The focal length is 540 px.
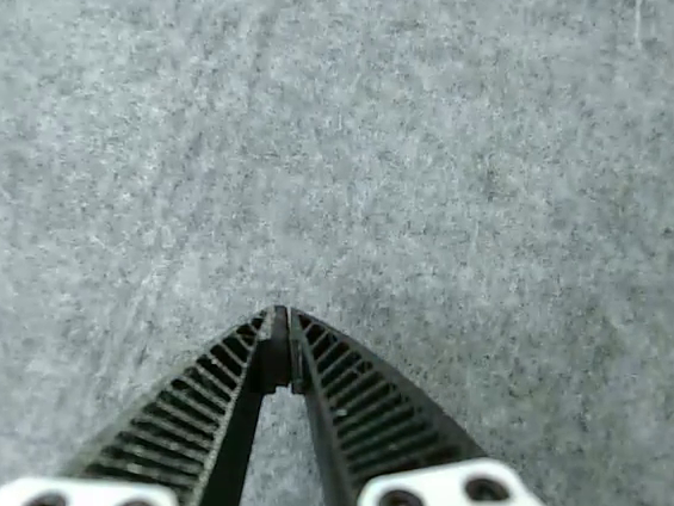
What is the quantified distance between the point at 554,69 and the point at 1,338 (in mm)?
178

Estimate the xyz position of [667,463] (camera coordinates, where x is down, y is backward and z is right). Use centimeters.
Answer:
(5.2, -14.0, 8.1)

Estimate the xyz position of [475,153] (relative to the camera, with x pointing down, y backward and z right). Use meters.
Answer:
(-0.029, -0.158, 0.040)

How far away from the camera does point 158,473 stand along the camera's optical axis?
0.080 meters

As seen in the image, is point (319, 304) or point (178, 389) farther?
point (319, 304)

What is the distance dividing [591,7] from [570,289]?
87 mm

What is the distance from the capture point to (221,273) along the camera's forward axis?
0.154 meters

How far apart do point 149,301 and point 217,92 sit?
0.219 ft

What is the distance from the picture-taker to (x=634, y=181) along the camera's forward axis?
15.5cm

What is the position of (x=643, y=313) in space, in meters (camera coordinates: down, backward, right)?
(0.016, -0.148, 0.080)

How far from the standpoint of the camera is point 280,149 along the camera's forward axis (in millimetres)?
161

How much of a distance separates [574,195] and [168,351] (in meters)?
0.121

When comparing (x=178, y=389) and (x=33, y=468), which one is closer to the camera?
(x=178, y=389)

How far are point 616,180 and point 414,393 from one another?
9.7cm

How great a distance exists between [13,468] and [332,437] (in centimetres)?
10.7

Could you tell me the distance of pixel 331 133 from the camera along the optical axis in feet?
0.530

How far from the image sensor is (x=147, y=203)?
158 mm

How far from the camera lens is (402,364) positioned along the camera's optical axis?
14.7 centimetres

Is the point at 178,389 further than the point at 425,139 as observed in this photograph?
No

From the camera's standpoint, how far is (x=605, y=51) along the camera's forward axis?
6.44 inches

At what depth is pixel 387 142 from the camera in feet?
0.526
